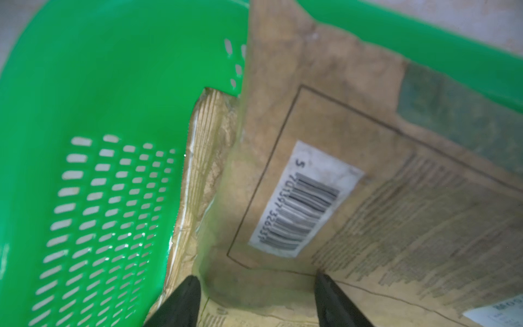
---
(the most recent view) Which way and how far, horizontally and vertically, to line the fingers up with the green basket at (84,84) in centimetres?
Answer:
6.5 to the left; 8.5 up
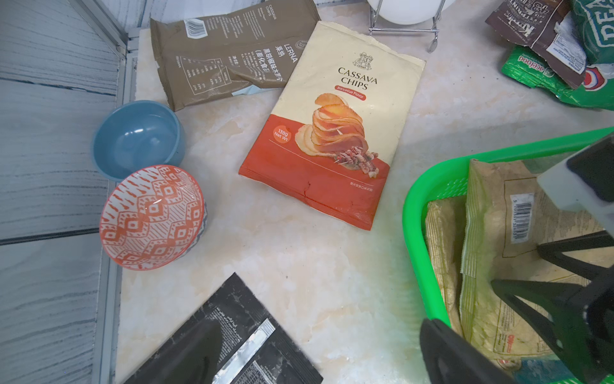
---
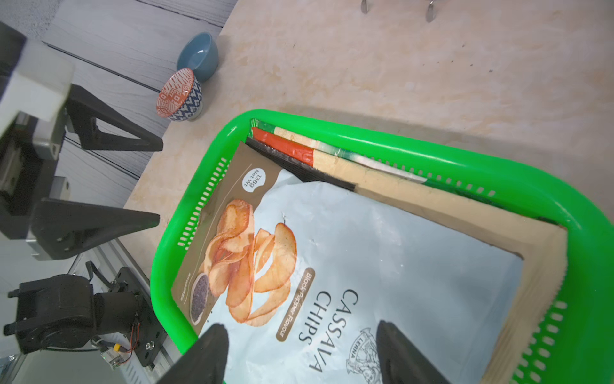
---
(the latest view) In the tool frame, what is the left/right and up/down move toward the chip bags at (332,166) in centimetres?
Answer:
2.6 to the right; 2.7 up
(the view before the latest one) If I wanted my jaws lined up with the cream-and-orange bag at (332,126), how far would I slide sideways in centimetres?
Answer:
2.8 to the right
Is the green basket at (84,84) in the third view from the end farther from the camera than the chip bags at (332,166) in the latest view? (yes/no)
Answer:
No
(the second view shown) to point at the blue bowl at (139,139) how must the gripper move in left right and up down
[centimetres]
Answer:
25.4 to the left; 2.4 up
